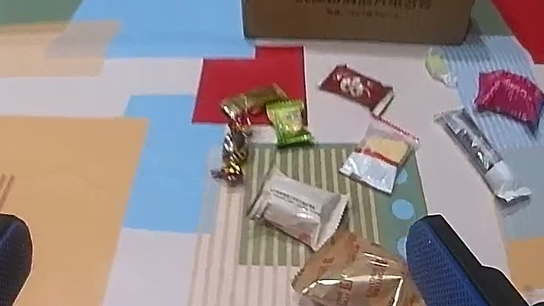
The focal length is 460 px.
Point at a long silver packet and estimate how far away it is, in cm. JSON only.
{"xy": [483, 151], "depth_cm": 31.0}
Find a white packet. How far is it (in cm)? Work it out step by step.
Position in the image: (298, 203)
Opposite edges: (286, 234), (312, 185)
Size in pixels = sqrt((312 - 286)**2 + (234 - 185)**2) = 55 px
Physical size ~ 3.6 cm
Distance = focal length * physical size / size in pixels = 460 * 3.6 / 55 = 30.1 cm
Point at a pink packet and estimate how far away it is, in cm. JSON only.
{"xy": [509, 95], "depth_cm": 34.1}
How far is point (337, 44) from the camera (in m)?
0.45
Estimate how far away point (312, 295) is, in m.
0.23
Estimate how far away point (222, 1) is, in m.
0.53
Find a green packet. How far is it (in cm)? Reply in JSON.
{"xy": [288, 121], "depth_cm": 35.7}
